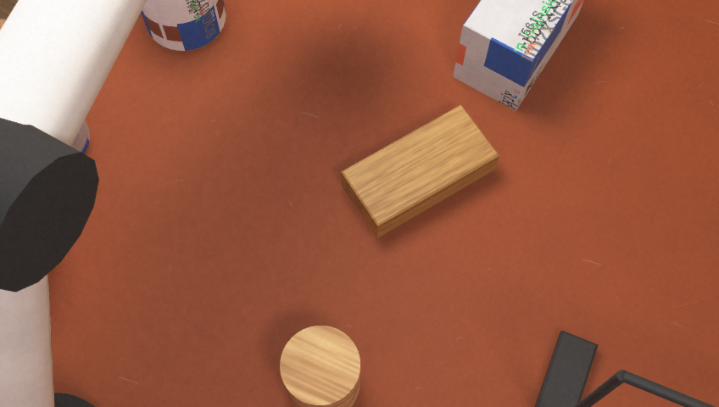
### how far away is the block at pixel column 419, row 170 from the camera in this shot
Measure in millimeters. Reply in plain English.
Around 739 mm.

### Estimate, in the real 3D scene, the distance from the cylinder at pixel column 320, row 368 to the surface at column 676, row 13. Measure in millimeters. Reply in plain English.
My estimate is 481 mm.

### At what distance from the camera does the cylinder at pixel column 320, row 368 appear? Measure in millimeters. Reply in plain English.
Depth: 642 mm.

